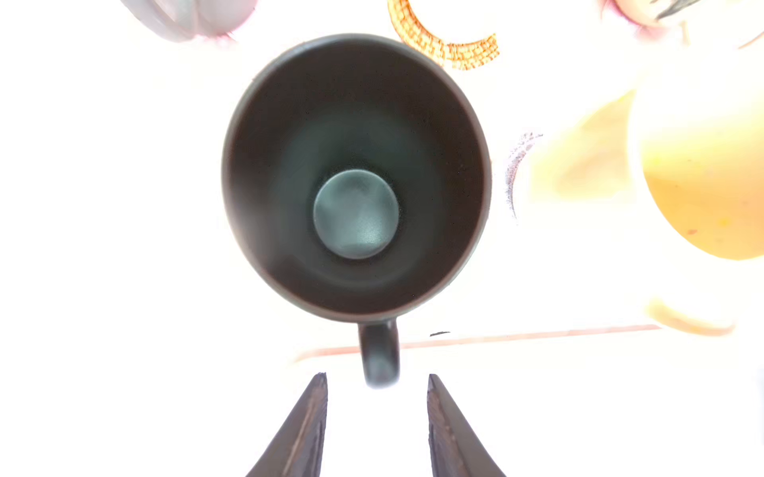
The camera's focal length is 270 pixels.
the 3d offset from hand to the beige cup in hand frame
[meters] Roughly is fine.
Right 0.11 m / up 0.05 m / forward 0.04 m.
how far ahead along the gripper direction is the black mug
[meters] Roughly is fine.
0.11 m.
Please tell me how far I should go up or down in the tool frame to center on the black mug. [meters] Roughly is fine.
Up 0.05 m.
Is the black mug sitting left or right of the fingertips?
Left.
